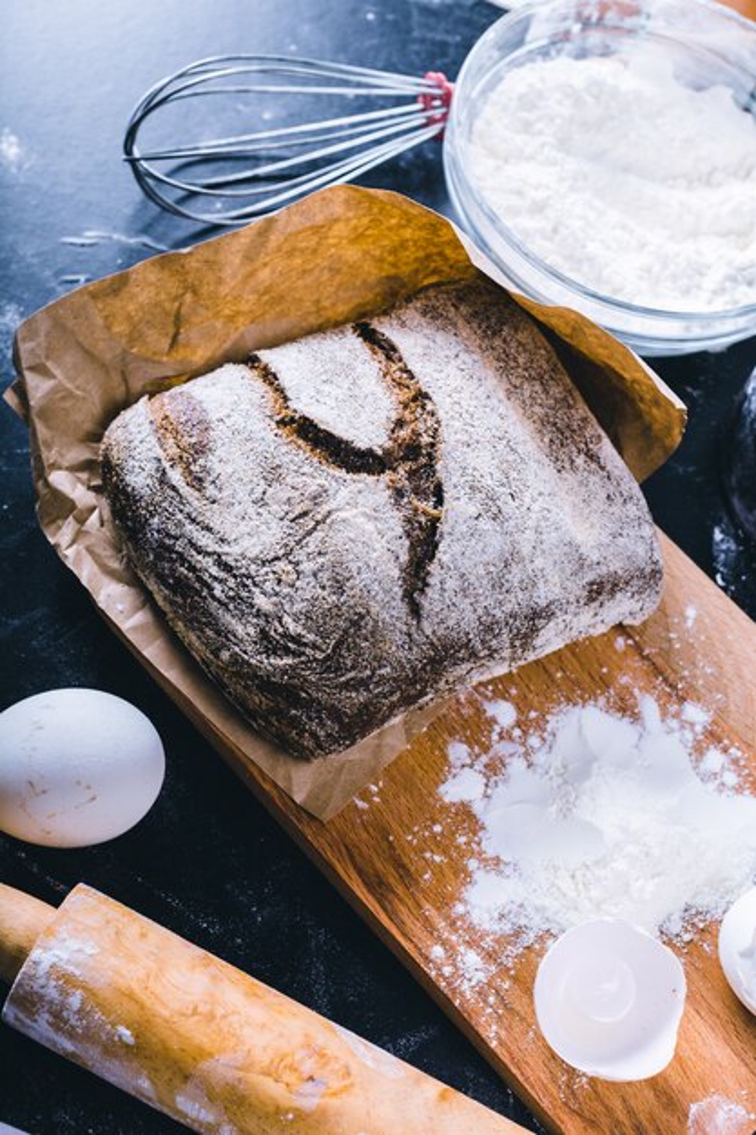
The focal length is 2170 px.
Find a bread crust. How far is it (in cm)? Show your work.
Pixel: (379, 515)
Endpoints: (124, 543), (635, 488)
Apparent span = √((635 - 124)² + (543 - 488)²) = 514 px
Actual span ≈ 17.2 cm
Depth = focal length × actual span / apparent span = 2170 × 17.2 / 514 = 72.6 cm
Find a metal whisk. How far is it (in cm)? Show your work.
Pixel: (276, 145)
Endpoints: (127, 160), (450, 98)
Apparent span = √((450 - 127)² + (160 - 98)²) = 329 px
Actual span ≈ 12.9 cm
Depth = focal length × actual span / apparent span = 2170 × 12.9 / 329 = 85.1 cm
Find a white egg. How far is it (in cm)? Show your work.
Pixel: (610, 999)
Endpoints: (581, 925), (642, 1079)
Apparent span = √((642 - 581)² + (1079 - 925)²) = 166 px
Actual span ≈ 5.4 cm
Depth = focal length × actual span / apparent span = 2170 × 5.4 / 166 = 70.6 cm
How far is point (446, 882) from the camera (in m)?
0.736
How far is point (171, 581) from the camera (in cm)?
72.9
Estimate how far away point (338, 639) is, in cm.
70.8
